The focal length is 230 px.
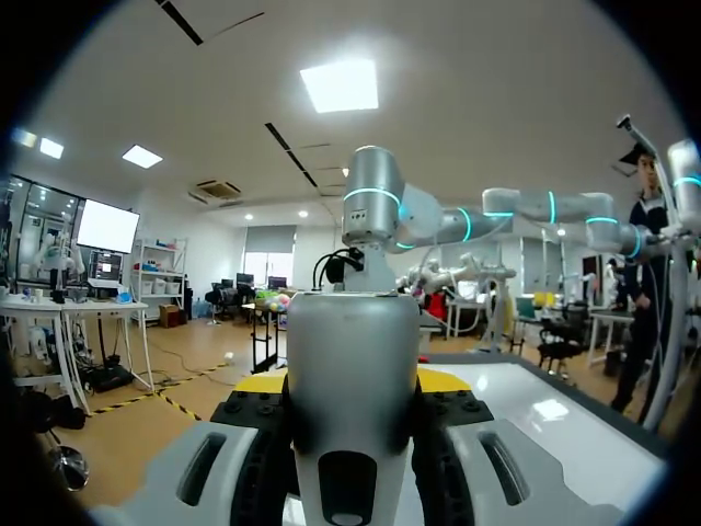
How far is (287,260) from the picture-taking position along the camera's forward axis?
515.7cm

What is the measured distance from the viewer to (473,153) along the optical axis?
2.353m

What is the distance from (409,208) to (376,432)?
1.323 ft

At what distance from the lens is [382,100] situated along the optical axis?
1.683 meters

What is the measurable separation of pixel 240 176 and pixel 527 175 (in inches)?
172.25

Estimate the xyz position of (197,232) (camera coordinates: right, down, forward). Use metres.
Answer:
(-3.598, -0.873, 4.336)

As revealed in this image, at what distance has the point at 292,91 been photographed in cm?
153.4

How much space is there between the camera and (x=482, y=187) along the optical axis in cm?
317.8

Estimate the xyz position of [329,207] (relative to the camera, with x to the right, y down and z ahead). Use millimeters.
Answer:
(-538, -1273, 4507)

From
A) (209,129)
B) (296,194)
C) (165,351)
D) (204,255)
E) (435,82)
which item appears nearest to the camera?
(435,82)

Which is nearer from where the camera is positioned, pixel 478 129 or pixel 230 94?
pixel 230 94

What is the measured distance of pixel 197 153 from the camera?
7.370 feet

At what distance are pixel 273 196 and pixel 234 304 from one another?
96.09 inches

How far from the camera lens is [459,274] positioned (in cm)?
161.3

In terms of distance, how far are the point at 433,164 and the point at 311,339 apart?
3266mm

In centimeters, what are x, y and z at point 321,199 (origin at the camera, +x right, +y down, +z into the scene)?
(-64.4, -133.0, 416.0)

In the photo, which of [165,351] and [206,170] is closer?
[165,351]

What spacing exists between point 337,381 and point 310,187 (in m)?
4.060

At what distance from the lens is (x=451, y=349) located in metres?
3.332

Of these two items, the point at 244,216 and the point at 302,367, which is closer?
the point at 302,367

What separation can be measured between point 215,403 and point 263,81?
2.672 meters

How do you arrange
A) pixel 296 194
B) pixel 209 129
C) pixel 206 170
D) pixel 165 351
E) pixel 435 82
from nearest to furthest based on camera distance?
pixel 435 82 → pixel 209 129 → pixel 165 351 → pixel 206 170 → pixel 296 194

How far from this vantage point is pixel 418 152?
2.538m
